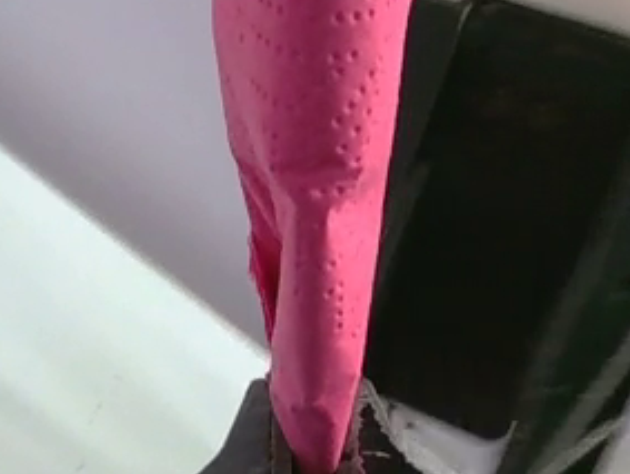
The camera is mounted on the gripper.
From the look of it, the spot at <201, 14> is 32 inches from the camera.
The spot at <210, 163> is at a depth of 34 inches.
From where the picture was taken, the spot at <595, 412> is about 7 inches away.
Depth-wise, of the spot at <553, 143> and the spot at <174, 156>, the nearer is the spot at <553, 143>.
The distance of the spot at <343, 123> from the spot at <210, 163> is about 31 inches.
From where the picture was taken, the spot at <286, 165> is about 3 inches away.
The depth at the spot at <343, 123> is 3 inches.
